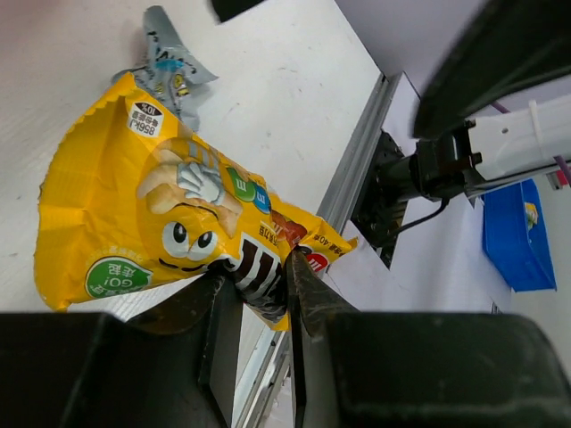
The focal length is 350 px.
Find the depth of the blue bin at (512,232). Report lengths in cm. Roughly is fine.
Approximately 77 centimetres.
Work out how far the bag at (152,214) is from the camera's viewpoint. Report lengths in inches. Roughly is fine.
Approximately 4 inches.
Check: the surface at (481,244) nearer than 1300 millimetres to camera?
Yes.
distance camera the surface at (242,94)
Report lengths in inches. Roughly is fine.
Approximately 15 inches.
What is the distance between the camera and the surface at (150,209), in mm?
Approximately 91 millimetres.
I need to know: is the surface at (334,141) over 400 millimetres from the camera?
Yes.
